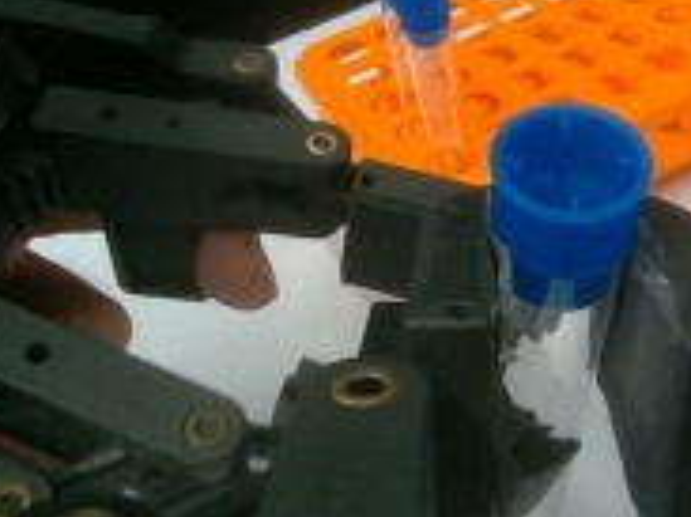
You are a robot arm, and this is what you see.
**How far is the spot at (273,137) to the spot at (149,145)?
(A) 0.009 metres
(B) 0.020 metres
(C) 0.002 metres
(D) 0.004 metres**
B

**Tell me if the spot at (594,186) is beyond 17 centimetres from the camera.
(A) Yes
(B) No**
B

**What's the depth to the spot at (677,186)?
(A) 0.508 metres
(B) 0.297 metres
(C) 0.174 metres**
B

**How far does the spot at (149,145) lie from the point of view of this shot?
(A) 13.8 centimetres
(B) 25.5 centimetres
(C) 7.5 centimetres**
A

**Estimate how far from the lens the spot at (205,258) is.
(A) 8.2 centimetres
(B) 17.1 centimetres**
B

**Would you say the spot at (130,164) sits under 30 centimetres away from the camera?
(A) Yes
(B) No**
A

